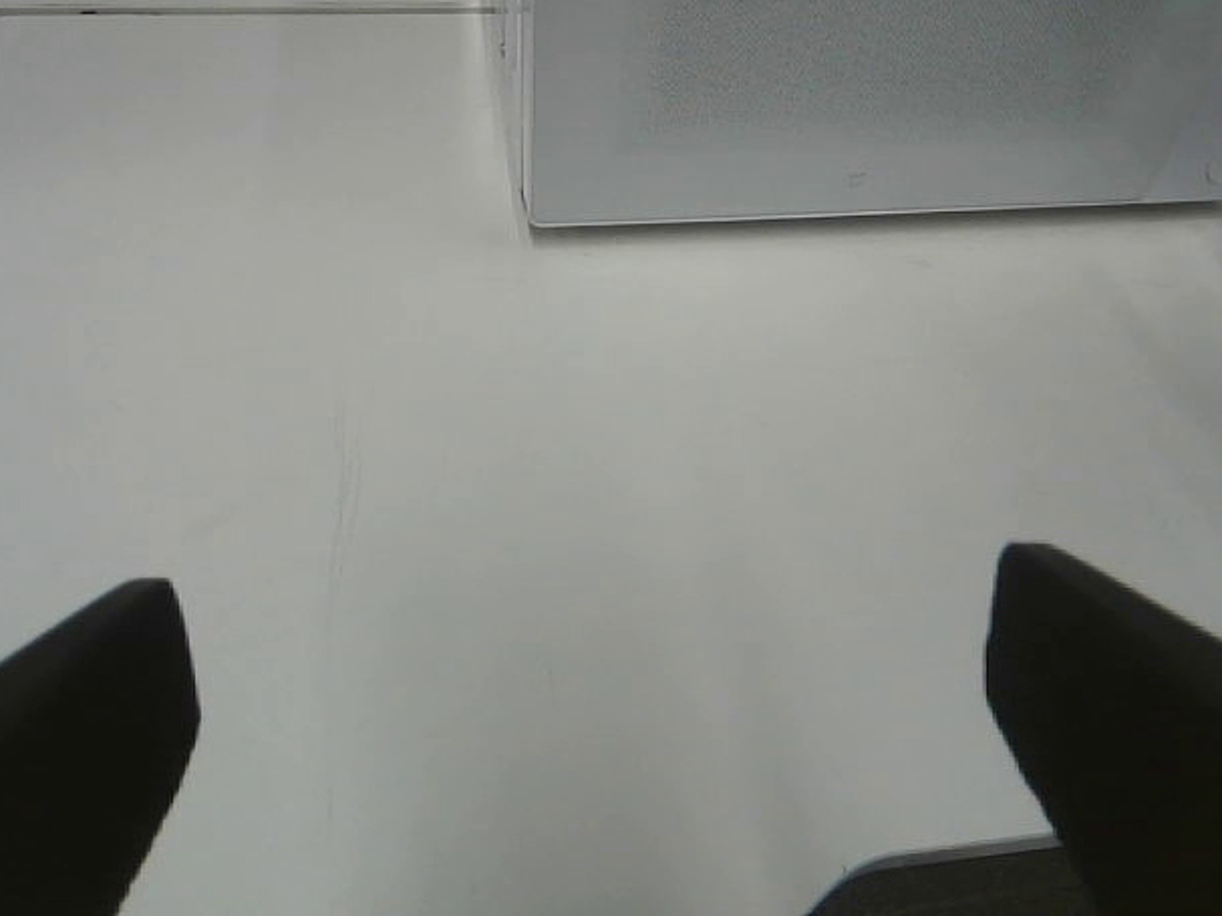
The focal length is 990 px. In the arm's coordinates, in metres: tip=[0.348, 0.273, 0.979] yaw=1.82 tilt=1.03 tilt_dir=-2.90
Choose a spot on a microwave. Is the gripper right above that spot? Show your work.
Microwave: at (687, 85)
Where the gripper would land: below the picture
Offset right in the picture ≈ 0.050 m
Offset up in the picture ≈ 0.346 m
Picture right, in the arm's axes = (cos(yaw), sin(yaw)) = (cos(1.82), sin(1.82)) = (-0.247, 0.969)
Picture up, in the arm's axes = (-sin(yaw), cos(yaw)) = (-0.969, -0.247)
Move = offset right × picture right + offset up × picture up = 0.050 × (-0.247, 0.969) + 0.346 × (-0.969, -0.247) = (-0.348, -0.037) m
Goal = tip + move = (0.348, 0.273) + (-0.348, -0.037) = (0.000, 0.236) m
Distance to move = √((-0.348)² + (-0.037)²) = 0.350 m
Lined up (within 0.02 m)? 0.350 ≥ 0.02, so no
